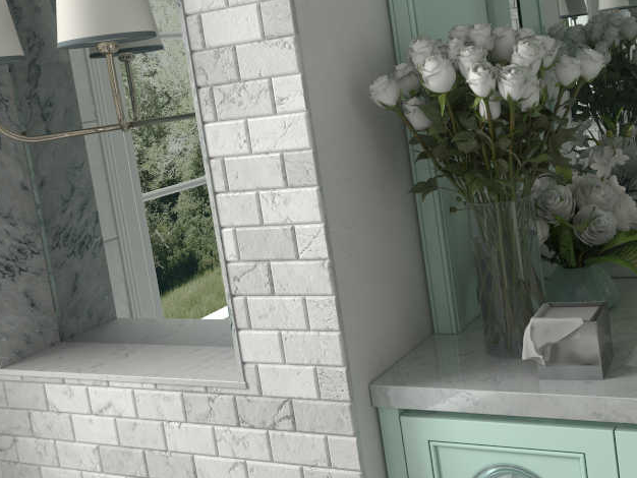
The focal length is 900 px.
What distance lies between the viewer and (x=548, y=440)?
5.13 feet

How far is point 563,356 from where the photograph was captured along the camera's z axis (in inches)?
62.0

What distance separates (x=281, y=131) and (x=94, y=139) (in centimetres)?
67

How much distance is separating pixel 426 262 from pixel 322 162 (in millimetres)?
433

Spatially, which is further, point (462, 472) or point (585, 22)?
point (585, 22)

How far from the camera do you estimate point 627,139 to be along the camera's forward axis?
206cm

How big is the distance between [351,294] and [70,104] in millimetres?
873

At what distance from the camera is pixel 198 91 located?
5.53 ft

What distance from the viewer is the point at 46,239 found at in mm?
2265

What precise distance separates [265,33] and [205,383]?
711mm

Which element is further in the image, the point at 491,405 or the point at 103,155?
the point at 103,155

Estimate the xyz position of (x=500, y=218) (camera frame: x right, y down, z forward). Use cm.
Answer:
(34, -4, 167)

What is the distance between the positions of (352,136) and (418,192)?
17 cm

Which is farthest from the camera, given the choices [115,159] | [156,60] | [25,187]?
[25,187]

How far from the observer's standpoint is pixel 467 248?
2.00 meters

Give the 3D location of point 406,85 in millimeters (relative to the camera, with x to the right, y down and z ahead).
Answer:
(168, -292, 1700)

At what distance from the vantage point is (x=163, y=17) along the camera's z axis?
192 cm

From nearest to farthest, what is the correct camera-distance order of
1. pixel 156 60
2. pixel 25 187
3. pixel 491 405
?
pixel 491 405, pixel 156 60, pixel 25 187

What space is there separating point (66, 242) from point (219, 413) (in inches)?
25.8

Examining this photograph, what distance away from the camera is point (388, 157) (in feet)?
5.97

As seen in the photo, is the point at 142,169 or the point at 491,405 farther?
the point at 142,169

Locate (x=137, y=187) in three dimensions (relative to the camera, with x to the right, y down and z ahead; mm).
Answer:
(-405, -118, 2070)

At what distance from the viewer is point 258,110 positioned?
1.62 m
